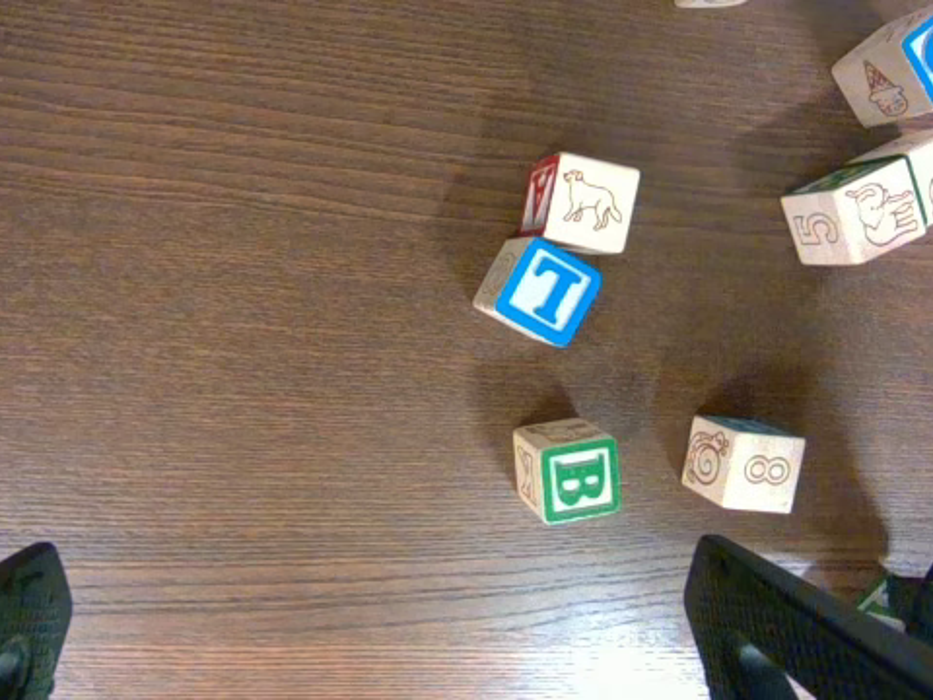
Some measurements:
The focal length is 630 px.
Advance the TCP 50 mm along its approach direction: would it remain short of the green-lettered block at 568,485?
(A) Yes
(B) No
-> A
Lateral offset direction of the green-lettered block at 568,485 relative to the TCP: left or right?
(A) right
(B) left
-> A
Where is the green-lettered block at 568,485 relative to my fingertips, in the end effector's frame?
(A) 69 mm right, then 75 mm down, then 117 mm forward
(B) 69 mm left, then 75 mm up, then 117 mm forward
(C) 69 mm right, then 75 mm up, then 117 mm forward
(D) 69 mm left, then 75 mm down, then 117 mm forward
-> A
